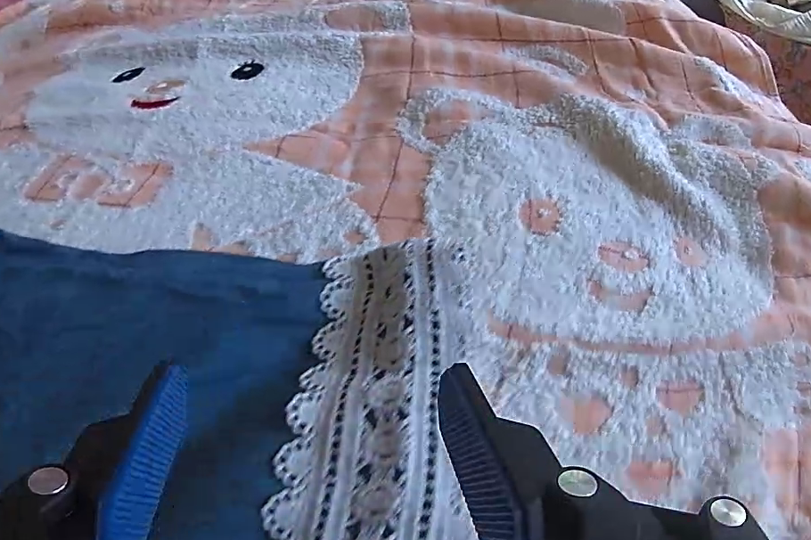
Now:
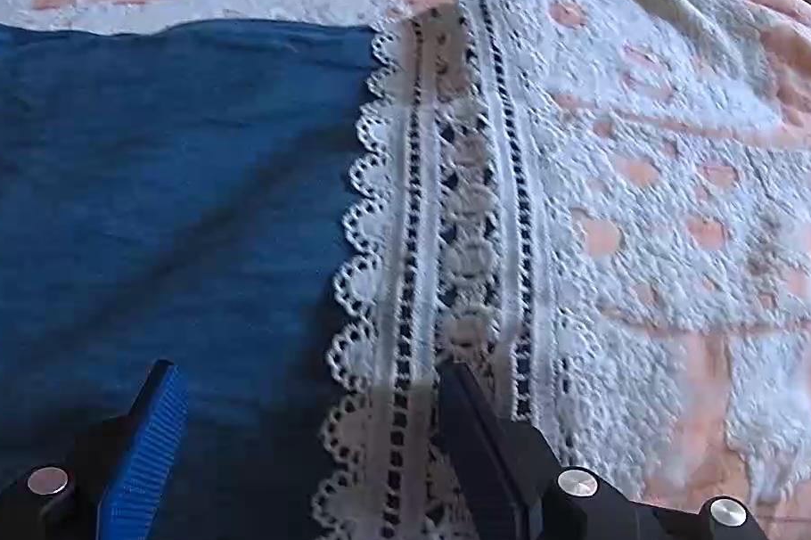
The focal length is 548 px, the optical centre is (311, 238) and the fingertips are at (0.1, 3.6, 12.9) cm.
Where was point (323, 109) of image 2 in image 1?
[265, 371]
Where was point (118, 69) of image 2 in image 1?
[86, 306]
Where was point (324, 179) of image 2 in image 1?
[253, 462]
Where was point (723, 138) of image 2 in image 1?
[694, 351]
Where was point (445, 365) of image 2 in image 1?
out of view
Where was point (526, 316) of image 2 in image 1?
out of view
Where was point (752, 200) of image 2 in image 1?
[716, 420]
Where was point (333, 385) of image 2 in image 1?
out of view
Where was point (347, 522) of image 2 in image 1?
out of view
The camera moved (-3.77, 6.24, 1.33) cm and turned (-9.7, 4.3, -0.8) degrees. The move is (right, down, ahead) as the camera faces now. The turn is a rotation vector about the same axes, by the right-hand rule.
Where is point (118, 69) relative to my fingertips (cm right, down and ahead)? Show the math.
Match in image 1: (86, 306)
Lens distortion: too large to triangulate
Depth: about 21.1 cm
Right of the camera: about -8.0 cm
Down from the camera: about -7.1 cm
Offset = (right, down, depth) - fingertips = (-8.0, -7.1, 21.1) - (0.1, 3.6, 12.9) = (-8.1, -10.7, 8.2) cm
Would the fingertips close on that exact spot? no
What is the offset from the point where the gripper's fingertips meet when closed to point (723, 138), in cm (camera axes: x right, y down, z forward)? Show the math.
Match in image 1: (694, 351)
Lens distortion: too large to triangulate
Depth: about 19.5 cm
Right of the camera: about 18.8 cm
Down from the camera: about -4.6 cm
Offset = (right, down, depth) - fingertips = (18.8, -4.6, 19.5) - (0.1, 3.6, 12.9) = (18.7, -8.2, 6.6) cm
Would the fingertips close on that exact spot? no
